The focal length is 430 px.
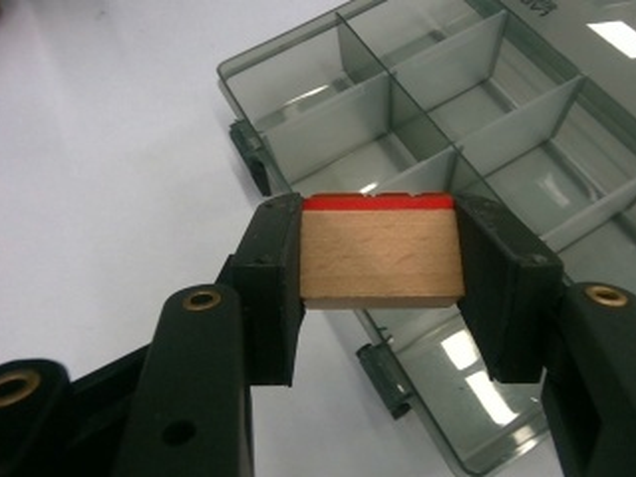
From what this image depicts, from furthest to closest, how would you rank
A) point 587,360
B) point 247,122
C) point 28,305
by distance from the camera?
point 28,305 → point 247,122 → point 587,360

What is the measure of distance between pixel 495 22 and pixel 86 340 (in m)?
0.235

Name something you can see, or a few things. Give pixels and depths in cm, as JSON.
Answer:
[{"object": "wooden block", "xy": [380, 257], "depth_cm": 9.5}]

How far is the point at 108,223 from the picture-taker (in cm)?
22.7

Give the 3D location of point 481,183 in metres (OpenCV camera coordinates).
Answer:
(0.062, -0.021, 0.159)

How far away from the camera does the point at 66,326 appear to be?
0.678 feet

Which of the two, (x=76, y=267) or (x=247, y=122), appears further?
(x=76, y=267)

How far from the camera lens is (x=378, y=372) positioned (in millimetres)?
142

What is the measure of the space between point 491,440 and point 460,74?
6.60 inches

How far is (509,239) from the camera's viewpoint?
78mm

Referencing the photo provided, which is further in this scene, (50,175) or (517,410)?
(50,175)

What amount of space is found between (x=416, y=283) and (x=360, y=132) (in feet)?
0.438

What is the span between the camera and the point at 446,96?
0.730 ft

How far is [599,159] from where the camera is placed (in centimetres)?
19.6

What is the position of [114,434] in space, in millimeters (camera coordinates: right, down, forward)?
(-30, 29, 65)

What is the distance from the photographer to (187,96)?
255 millimetres

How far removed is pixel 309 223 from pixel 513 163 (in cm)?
14.6

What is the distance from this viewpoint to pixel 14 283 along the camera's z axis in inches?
8.73
